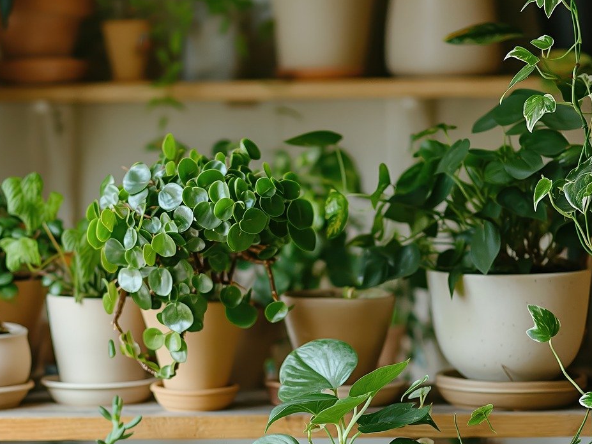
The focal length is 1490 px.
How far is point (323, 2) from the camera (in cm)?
273.4
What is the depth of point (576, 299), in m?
2.076
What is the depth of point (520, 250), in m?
2.128
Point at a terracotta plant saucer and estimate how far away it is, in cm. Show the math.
Pixel: (507, 391)
Endpoints: (437, 388), (577, 395)
Apparent size = √((577 - 437)² + (395 - 388)²) = 140 px
True size ≈ 19.7 cm
Distance from the camera = focal length · true size / apparent size = 1490 · 19.7 / 140 = 209.7 cm
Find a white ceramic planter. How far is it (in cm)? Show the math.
Pixel: (506, 322)
Endpoints: (434, 327), (584, 317)
Apparent size = √((584 - 434)² + (327 - 317)²) = 150 px
True size ≈ 21.0 cm
Distance from the camera = focal length · true size / apparent size = 1490 · 21.0 / 150 = 208.6 cm
